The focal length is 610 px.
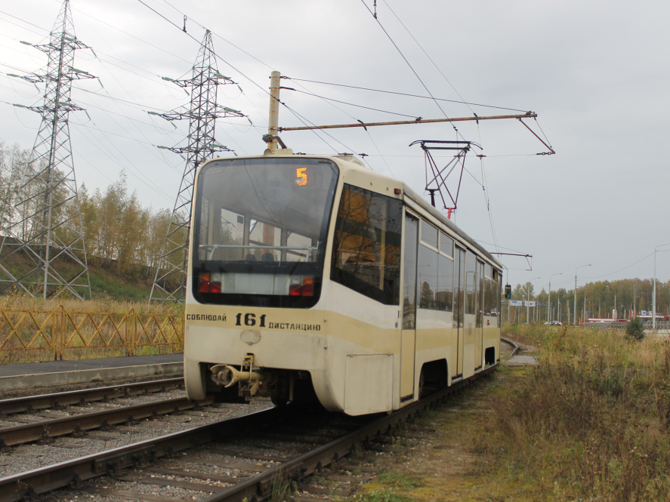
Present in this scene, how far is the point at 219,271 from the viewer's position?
263 inches

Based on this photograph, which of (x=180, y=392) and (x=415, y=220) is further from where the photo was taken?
(x=180, y=392)

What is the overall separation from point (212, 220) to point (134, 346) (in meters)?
12.0

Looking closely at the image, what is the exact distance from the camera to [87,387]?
1209 cm

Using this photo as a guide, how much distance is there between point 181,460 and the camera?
243 inches

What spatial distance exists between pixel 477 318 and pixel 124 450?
7.91 m

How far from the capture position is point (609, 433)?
656 cm

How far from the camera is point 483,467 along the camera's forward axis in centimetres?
637

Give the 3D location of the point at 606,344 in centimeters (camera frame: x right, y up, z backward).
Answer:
(741, -256, -1661)

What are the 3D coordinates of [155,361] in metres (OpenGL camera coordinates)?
(-4.57, -2.82, -15.62)

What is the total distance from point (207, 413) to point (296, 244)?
4.05m

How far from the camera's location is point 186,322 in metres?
6.81

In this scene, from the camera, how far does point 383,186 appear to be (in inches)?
275

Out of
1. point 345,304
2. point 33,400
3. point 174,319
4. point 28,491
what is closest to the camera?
point 28,491

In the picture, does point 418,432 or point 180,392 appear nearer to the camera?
point 418,432

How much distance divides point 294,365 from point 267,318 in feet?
1.89

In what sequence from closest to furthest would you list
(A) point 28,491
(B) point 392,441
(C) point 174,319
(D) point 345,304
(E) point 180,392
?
(A) point 28,491
(D) point 345,304
(B) point 392,441
(E) point 180,392
(C) point 174,319

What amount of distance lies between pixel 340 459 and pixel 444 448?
1.71 metres

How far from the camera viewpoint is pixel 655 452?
5781 mm

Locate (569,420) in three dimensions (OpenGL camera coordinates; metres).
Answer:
(2.85, -2.06, -7.41)

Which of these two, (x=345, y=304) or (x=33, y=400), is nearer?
(x=345, y=304)

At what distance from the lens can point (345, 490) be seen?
5.44 metres

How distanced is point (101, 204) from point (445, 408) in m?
58.0
